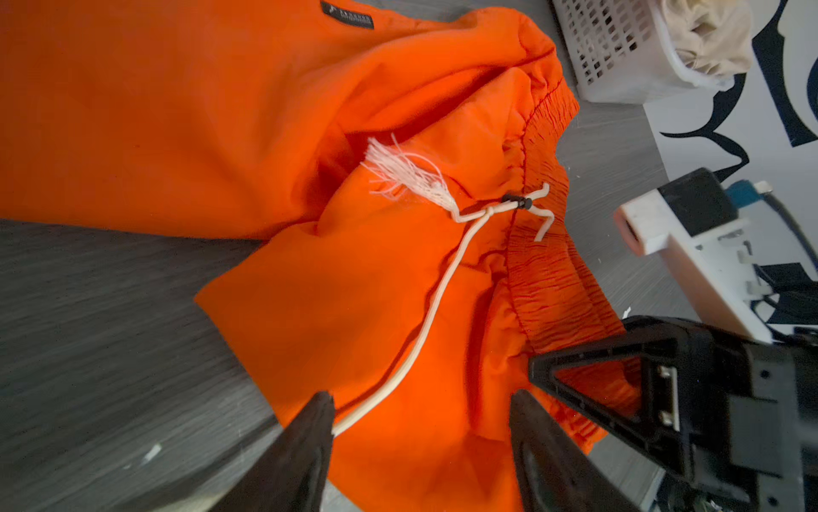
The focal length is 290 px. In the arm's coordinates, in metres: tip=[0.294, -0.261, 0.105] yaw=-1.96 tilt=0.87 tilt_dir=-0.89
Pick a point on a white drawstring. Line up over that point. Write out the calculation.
White drawstring: pixel (396, 169)
Going straight down, the gripper lands at: (356, 383)
Offset right in the image ≈ 0.014 m
Offset up in the image ≈ 0.108 m
Image right, in the arm's axes = (cos(yaw), sin(yaw)) = (cos(-1.96), sin(-1.96)) = (-0.379, -0.925)
Image up, in the arm's axes = (-sin(yaw), cos(yaw)) = (0.925, -0.379)
Move = offset right × image right + offset up × image up = 0.014 × (-0.379, -0.925) + 0.108 × (0.925, -0.379) = (0.095, -0.054) m
Target = tip + move = (0.294, -0.261) + (0.095, -0.054) = (0.389, -0.315) m
Length of the move = √(0.095² + (-0.054)²) = 0.109 m
Lined up before moving (within 0.02 m)? 0.109 ≥ 0.02, so no
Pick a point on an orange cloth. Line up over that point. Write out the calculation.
Orange cloth: pixel (191, 118)
Going straight down, the gripper lands at: (356, 383)
Offset right in the image ≈ -0.085 m
Offset up in the image ≈ 0.114 m
Image right, in the arm's axes = (cos(yaw), sin(yaw)) = (cos(-1.96), sin(-1.96)) = (-0.379, -0.925)
Image up, in the arm's axes = (-sin(yaw), cos(yaw)) = (0.925, -0.379)
Move = offset right × image right + offset up × image up = -0.085 × (-0.379, -0.925) + 0.114 × (0.925, -0.379) = (0.138, 0.035) m
Target = tip + move = (0.294, -0.261) + (0.138, 0.035) = (0.432, -0.226) m
Length of the move = √(0.138² + 0.035²) = 0.142 m
Lined up before moving (within 0.02 m)? 0.142 ≥ 0.02, so no
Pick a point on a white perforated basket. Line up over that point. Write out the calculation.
White perforated basket: pixel (629, 68)
Going straight down, the gripper lands at: (356, 383)
Offset right in the image ≈ 0.290 m
Offset up in the image ≈ 0.289 m
Image right, in the arm's axes = (cos(yaw), sin(yaw)) = (cos(-1.96), sin(-1.96)) = (-0.379, -0.925)
Image up, in the arm's axes = (-sin(yaw), cos(yaw)) = (0.925, -0.379)
Move = offset right × image right + offset up × image up = 0.290 × (-0.379, -0.925) + 0.289 × (0.925, -0.379) = (0.157, -0.378) m
Target = tip + move = (0.294, -0.261) + (0.157, -0.378) = (0.451, -0.639) m
Length of the move = √(0.157² + (-0.378)²) = 0.409 m
Lined up before moving (within 0.02 m)? 0.409 ≥ 0.02, so no
